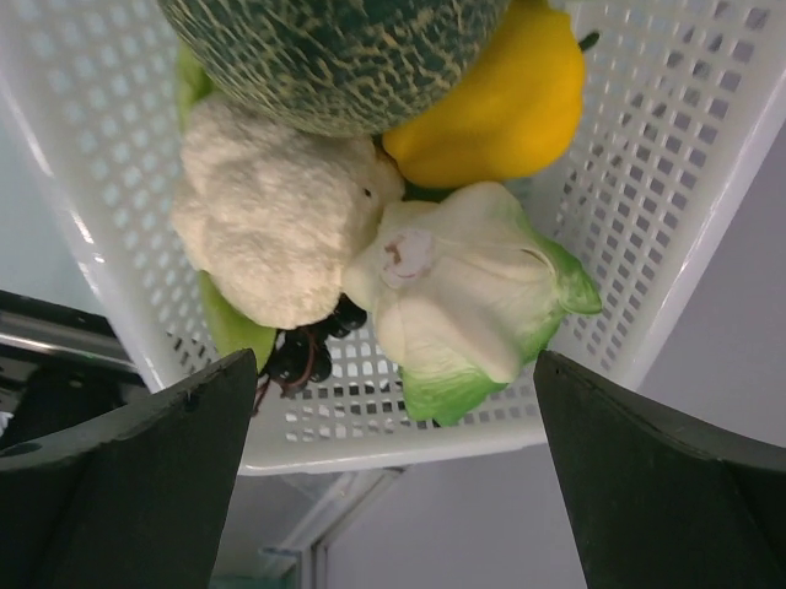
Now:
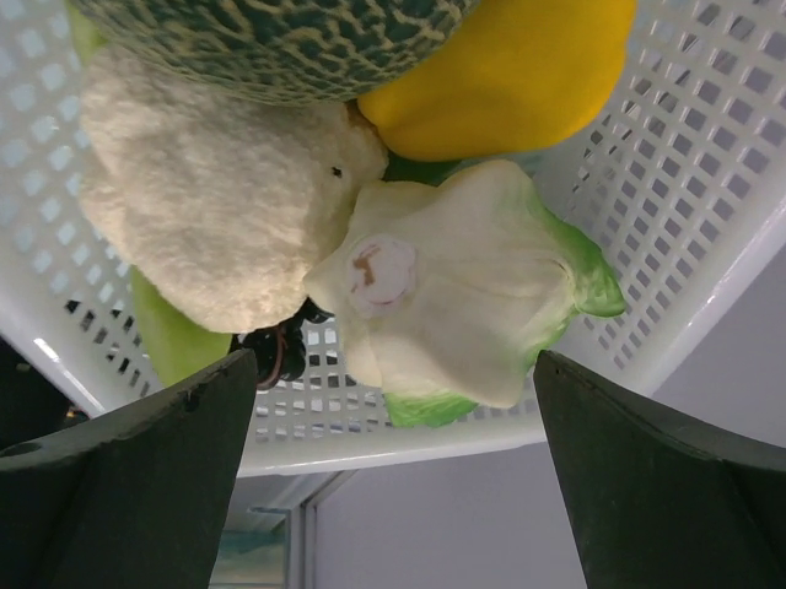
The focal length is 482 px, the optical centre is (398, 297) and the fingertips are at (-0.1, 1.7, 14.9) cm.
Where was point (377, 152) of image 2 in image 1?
[396, 182]
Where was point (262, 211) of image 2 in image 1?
[312, 218]
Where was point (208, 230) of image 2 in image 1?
[270, 233]
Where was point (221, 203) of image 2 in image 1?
[282, 212]
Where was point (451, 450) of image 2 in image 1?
[458, 451]
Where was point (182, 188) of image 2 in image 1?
[254, 200]
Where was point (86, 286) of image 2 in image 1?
[165, 287]
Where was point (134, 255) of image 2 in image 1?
[210, 255]
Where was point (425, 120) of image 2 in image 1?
[435, 154]
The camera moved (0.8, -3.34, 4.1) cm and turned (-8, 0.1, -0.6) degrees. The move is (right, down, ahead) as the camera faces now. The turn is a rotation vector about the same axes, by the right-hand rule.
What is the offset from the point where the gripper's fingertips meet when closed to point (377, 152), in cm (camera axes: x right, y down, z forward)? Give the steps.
In image 1: (396, 182)
Lens distortion: small
Corrected for the turn = (396, 182) rotated by (8, -0.1, 0.6) degrees = (397, 108)
Parallax in y = 108 - 152 = -44 px
Pixels from centre = 108 - 297 = -189 px
Depth = (focal length · move down - pixels from centre · move ahead) / parallax = (482 · (-3.34) - (-189) · 4.1) / (-44) = (-1609.88 - (-774.9)) / (-44) = -834.98 / (-44) = 19.0 cm
Right of the camera = (x - centre x) · depth / focal length = (377 - 398) · 19.0 / 482 = -0.8 cm
Down from the camera = (y - centre y) · depth / focal length = (152 - 297) · 19.0 / 482 = -5.7 cm
From the fingertips = (right, down, depth) - fingertips = (-0.8, -5.7, 19.0) - (-0.1, 1.7, 14.9) = (-0.7, -7.4, 4.1) cm
Would the fingertips close on that exact spot? no
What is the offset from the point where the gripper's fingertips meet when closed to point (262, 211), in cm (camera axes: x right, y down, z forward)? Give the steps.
In image 1: (312, 218)
Lens distortion: small
Corrected for the turn = (312, 218) rotated by (8, -0.1, 0.6) degrees = (309, 146)
Parallax in y = 146 - 211 = -65 px
Pixels from centre = 146 - 297 = -151 px
Depth = (focal length · move down - pixels from centre · move ahead) / parallax = (482 · (-3.34) - (-151) · 4.1) / (-65) = (-1609.88 - (-619.1)) / (-65) = -990.78 / (-65) = 15.2 cm
Right of the camera = (x - centre x) · depth / focal length = (262 - 398) · 15.2 / 482 = -4.3 cm
Down from the camera = (y - centre y) · depth / focal length = (211 - 297) · 15.2 / 482 = -2.7 cm
From the fingertips = (right, down, depth) - fingertips = (-4.3, -2.7, 15.2) - (-0.1, 1.7, 14.9) = (-4.2, -4.4, 0.3) cm
Would the fingertips close on that exact spot? no
